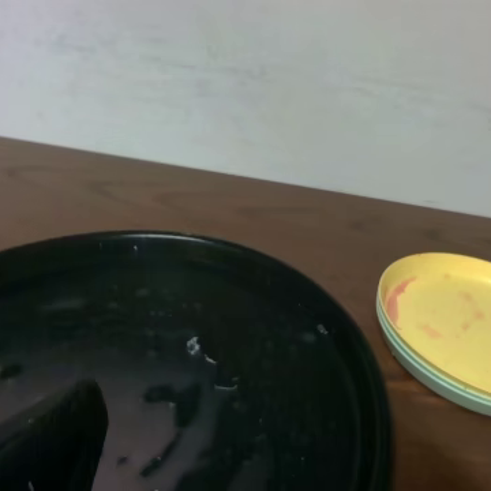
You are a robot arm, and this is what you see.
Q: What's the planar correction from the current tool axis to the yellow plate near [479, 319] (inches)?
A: 5.8 in to the right, 6.0 in down
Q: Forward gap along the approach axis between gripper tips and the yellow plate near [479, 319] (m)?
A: 0.257 m
